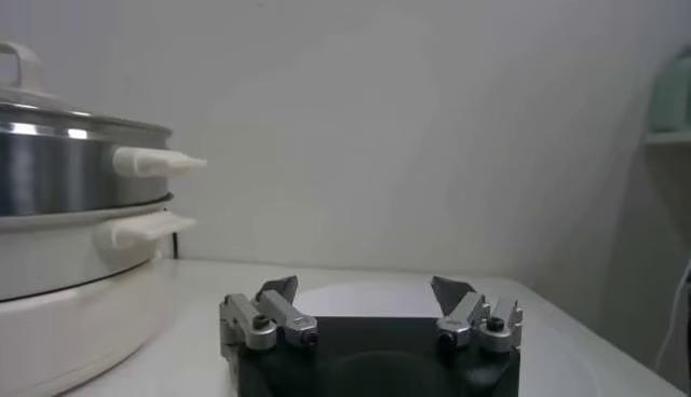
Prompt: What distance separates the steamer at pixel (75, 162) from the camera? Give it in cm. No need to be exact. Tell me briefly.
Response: Somewhere near 26 centimetres.

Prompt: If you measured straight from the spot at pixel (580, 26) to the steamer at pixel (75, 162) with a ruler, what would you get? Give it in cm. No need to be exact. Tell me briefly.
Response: About 75 centimetres apart.

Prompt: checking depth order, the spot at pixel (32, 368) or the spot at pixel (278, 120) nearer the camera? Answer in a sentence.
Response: That would be the spot at pixel (32, 368).

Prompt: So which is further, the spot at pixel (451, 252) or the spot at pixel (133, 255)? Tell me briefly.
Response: The spot at pixel (451, 252), by depth.

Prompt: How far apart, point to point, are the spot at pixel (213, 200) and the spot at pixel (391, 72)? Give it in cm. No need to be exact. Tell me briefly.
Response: Approximately 39 centimetres.

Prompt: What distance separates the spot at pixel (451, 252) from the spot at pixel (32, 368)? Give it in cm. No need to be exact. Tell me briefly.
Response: Somewhere around 58 centimetres.

